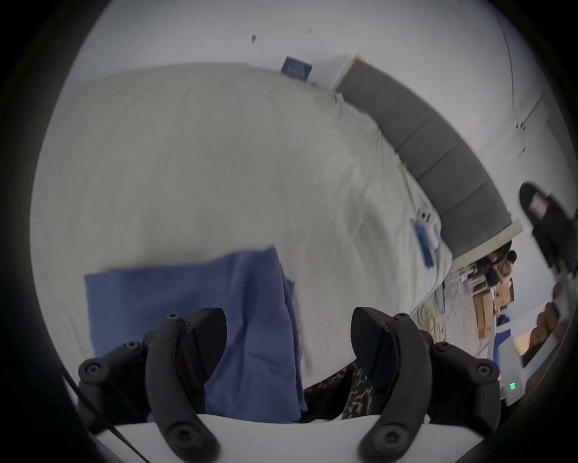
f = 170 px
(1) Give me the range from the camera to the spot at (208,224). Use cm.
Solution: approximately 19.8 centimetres
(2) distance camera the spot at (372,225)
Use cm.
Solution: approximately 33.3 centimetres
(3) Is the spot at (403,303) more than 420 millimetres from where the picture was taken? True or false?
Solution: false
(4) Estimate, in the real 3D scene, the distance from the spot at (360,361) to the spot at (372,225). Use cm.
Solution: approximately 30.1 centimetres
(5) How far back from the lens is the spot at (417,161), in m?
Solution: approximately 0.503 metres
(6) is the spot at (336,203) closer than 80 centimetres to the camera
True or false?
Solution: true
